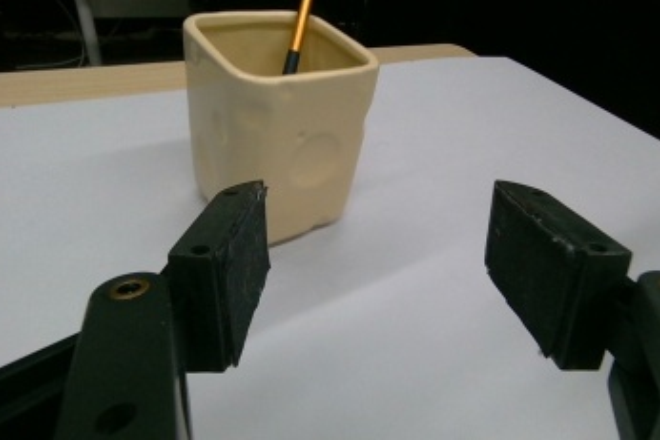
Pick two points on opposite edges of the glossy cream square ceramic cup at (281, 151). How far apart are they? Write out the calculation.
True span ≈ 13.1 cm
Edge pixels: (281, 12), (281, 239)
Span in pixels = 239 − 12 = 227 px
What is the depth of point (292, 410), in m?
0.179
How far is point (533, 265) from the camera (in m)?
0.087
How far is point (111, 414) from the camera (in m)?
0.049
